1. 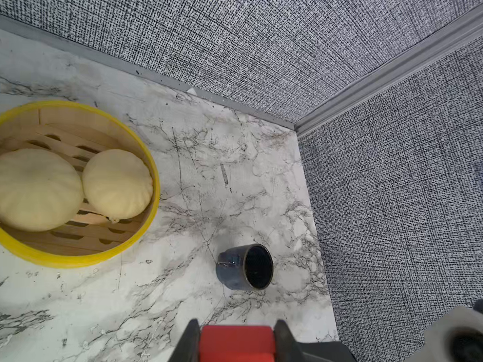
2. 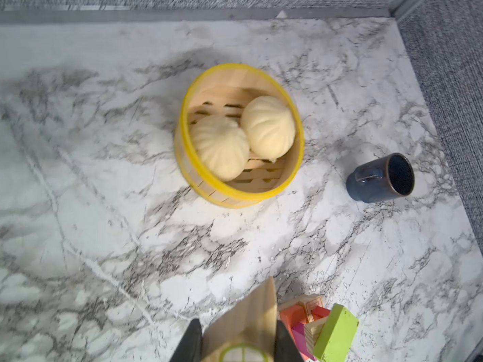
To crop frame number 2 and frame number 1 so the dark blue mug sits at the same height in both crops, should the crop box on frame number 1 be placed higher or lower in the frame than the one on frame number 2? lower
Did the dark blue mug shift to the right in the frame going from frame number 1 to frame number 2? yes
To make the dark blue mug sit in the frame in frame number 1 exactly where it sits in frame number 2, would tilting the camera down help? yes
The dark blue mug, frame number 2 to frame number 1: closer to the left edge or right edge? left edge
